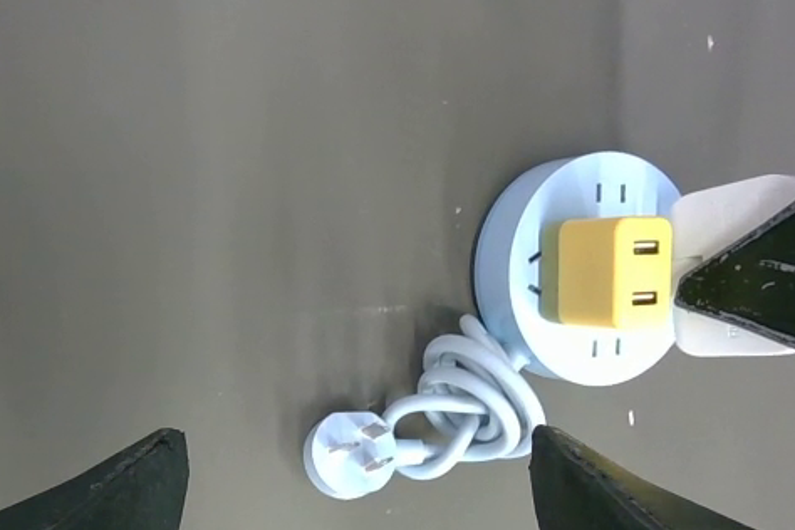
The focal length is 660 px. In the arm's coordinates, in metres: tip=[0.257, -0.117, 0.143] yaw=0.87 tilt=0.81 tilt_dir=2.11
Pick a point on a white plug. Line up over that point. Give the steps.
White plug: pixel (715, 217)
Where the gripper would land: (259, 373)
Gap right in the picture: about 0.162 m
Gap up in the picture: about 0.061 m
Picture right, in the arm's axes = (cos(yaw), sin(yaw)) = (cos(0.87), sin(0.87)) = (0.645, 0.764)
Picture up, in the arm's axes = (-sin(yaw), cos(yaw)) = (-0.764, 0.645)
Move = gap right * picture right + gap up * picture up = 0.162 * (0.645, 0.764) + 0.061 * (-0.764, 0.645) = (0.058, 0.163) m
New position = tip + move = (0.257, -0.117) + (0.058, 0.163) = (0.315, 0.046) m
Distance to move = sqrt(0.058^2 + 0.163^2) = 0.173 m
Lined up to begin with (within 0.02 m)? 0.173 >= 0.02, so no
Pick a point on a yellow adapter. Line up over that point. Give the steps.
Yellow adapter: pixel (606, 267)
Where the gripper would land: (259, 373)
Gap right in the picture: about 0.111 m
Gap up in the picture: about 0.042 m
Picture right, in the arm's axes = (cos(yaw), sin(yaw)) = (cos(0.87), sin(0.87)) = (0.645, 0.764)
Picture up, in the arm's axes = (-sin(yaw), cos(yaw)) = (-0.764, 0.645)
Move = gap right * picture right + gap up * picture up = 0.111 * (0.645, 0.764) + 0.042 * (-0.764, 0.645) = (0.040, 0.112) m
New position = tip + move = (0.257, -0.117) + (0.040, 0.112) = (0.297, -0.005) m
Distance to move = sqrt(0.040^2 + 0.112^2) = 0.119 m
Lined up to begin with (within 0.02 m)? 0.119 >= 0.02, so no
